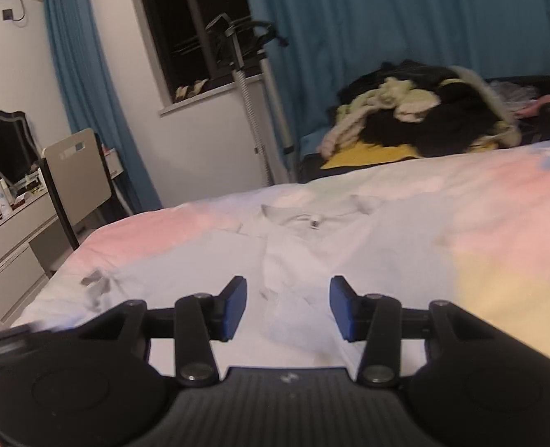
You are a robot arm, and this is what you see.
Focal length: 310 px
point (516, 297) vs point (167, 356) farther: Point (167, 356).
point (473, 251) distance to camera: 30 cm.
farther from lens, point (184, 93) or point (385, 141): Point (184, 93).
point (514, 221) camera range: 31 cm.
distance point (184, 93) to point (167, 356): 168 cm.
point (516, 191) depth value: 34 cm.
